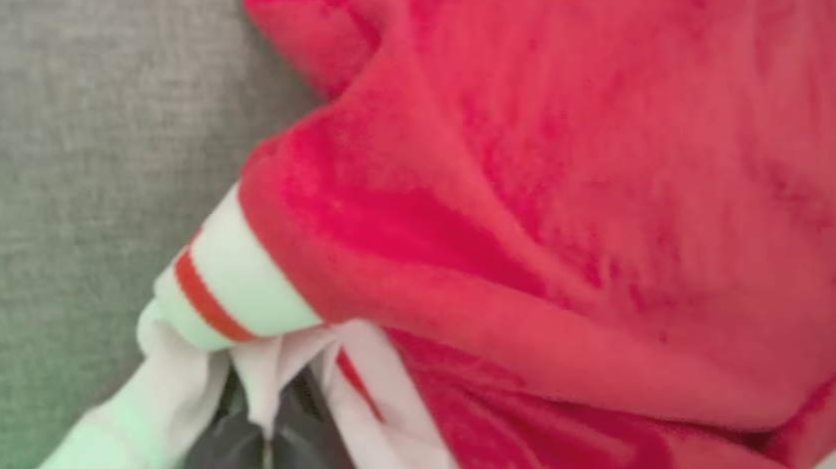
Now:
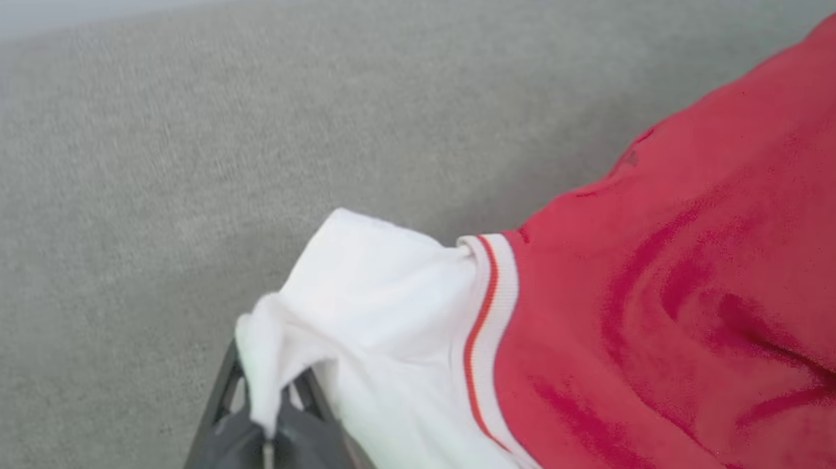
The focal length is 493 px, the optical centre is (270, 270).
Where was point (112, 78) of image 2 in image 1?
out of view
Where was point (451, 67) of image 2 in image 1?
out of view
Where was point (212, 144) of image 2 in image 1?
out of view
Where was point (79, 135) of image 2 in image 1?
out of view
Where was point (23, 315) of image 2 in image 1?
out of view
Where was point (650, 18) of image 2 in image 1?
out of view
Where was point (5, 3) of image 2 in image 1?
out of view
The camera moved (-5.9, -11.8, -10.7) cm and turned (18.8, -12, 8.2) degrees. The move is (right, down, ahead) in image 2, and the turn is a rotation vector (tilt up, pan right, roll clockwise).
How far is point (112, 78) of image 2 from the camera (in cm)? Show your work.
In image 1: out of view, so can't triangulate
Depth ≈ 27.1 cm
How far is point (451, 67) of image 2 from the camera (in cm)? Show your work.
In image 1: out of view, so can't triangulate
Depth ≈ 28.2 cm
